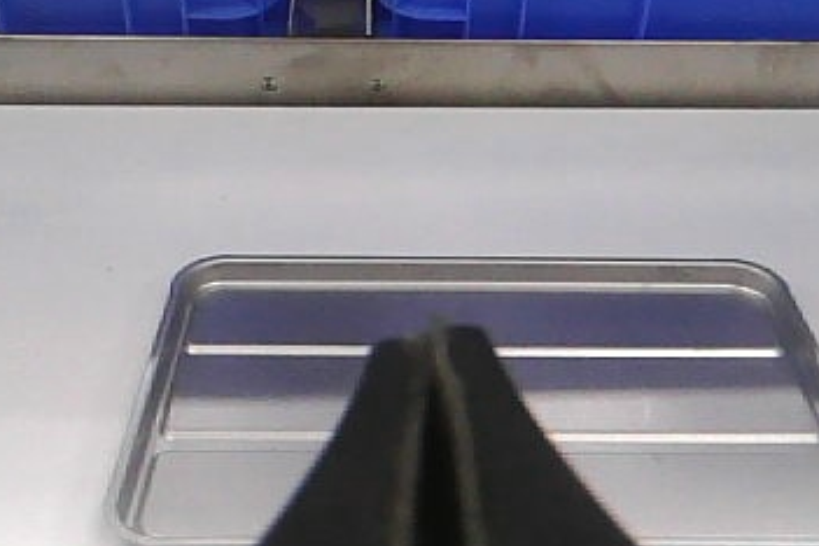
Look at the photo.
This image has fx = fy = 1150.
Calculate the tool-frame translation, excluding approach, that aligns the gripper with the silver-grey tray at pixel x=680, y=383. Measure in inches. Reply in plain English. Shift 3.5 in right and 6.4 in down.
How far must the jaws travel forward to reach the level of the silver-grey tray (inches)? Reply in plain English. 9.7 in along the approach axis.
